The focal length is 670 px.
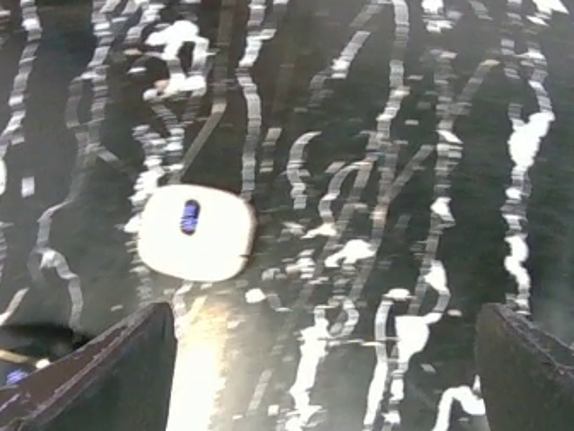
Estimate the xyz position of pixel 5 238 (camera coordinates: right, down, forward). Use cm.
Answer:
(-15.3, 1.3, 37.5)

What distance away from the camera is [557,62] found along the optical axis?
1.054ft

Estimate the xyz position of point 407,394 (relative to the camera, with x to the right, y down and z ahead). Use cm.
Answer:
(5.8, 8.6, 31.7)

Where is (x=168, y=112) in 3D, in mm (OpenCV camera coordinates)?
(-63, -55, 363)

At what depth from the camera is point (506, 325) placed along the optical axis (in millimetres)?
124

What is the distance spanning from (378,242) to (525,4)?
0.14 meters

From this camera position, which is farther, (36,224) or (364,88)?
(36,224)

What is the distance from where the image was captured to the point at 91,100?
0.37 meters

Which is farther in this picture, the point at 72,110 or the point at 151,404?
the point at 72,110

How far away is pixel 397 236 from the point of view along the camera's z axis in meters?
0.33

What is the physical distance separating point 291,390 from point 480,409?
0.09 metres

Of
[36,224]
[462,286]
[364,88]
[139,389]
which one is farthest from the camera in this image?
[36,224]

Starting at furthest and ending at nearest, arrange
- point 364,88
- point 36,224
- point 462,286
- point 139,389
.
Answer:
point 36,224
point 364,88
point 462,286
point 139,389

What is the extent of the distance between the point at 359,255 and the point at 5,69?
0.23 meters

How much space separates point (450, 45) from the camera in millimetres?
334

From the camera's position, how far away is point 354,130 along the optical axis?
339 millimetres

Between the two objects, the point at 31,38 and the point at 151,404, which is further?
the point at 31,38

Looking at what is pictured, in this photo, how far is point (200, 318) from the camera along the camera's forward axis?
34.5 centimetres

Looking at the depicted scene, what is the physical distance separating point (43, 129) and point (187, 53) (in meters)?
0.09

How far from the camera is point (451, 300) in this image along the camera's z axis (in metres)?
0.32

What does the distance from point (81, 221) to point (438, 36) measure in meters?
0.21

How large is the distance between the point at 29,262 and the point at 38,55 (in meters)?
0.12

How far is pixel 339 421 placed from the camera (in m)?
0.32
